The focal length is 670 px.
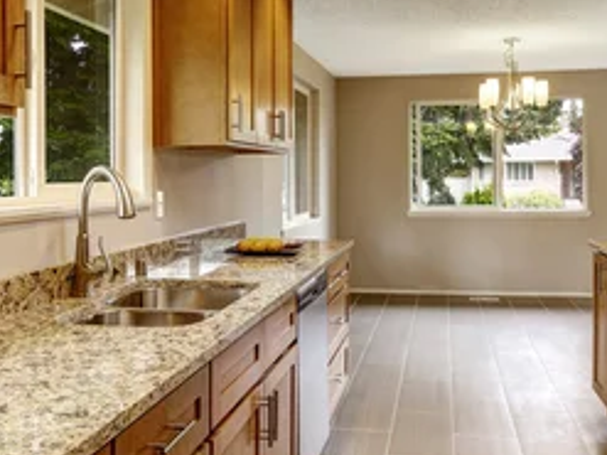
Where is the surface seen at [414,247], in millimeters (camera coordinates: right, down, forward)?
(1240, 201, 7537)

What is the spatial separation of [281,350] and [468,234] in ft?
17.7

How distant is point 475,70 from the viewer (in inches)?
279

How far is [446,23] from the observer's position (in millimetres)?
5082

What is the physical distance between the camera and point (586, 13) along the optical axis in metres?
4.77

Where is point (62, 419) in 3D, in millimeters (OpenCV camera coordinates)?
(-389, 307, 1124)

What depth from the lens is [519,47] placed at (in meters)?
5.97

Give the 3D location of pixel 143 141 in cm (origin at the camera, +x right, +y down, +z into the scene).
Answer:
(-66, -36, 276)

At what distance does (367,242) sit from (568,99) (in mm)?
2691

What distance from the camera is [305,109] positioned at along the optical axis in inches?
265

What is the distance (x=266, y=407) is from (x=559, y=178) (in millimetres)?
6016

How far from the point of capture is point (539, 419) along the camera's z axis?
3.80 meters

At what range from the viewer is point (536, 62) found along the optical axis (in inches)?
264

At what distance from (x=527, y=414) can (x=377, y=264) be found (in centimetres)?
383

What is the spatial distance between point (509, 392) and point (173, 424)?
330cm

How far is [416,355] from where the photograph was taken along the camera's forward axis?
5143 mm

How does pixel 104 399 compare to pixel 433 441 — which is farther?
pixel 433 441

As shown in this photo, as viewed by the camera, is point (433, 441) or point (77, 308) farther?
point (433, 441)

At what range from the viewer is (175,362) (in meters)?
1.44

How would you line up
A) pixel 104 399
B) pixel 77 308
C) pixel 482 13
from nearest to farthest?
pixel 104 399
pixel 77 308
pixel 482 13

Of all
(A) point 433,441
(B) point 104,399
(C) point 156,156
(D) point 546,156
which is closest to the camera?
(B) point 104,399

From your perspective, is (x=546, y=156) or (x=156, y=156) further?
(x=546, y=156)

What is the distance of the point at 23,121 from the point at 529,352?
4.23 m
